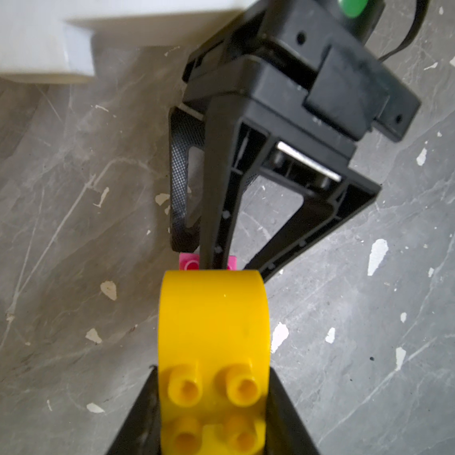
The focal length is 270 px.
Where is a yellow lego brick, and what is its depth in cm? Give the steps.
Location: (232, 336)
Edge pixels: (159, 366), (269, 366)
Size in pixels = 269 − 159 = 110 px
True size ≈ 3.0 cm
Depth = focal length × true size / size in pixels = 270 × 3.0 / 110 = 7.4 cm
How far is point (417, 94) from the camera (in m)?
0.20
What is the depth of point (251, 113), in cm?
9.4
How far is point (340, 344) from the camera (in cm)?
19.1
